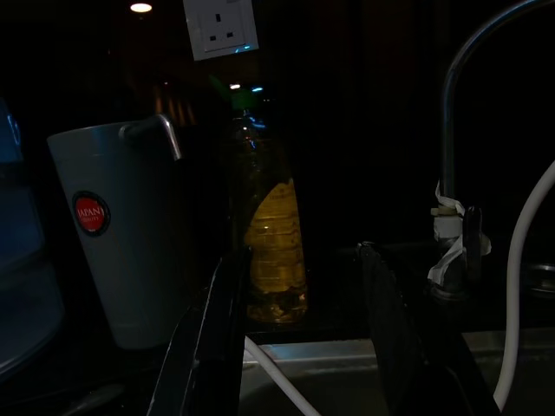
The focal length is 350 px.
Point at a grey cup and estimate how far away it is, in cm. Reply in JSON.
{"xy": [121, 234], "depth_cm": 34.3}
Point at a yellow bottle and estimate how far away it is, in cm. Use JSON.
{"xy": [275, 252], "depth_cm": 40.2}
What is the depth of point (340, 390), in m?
0.355
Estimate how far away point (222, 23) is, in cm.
40.9
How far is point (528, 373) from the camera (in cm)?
33.2
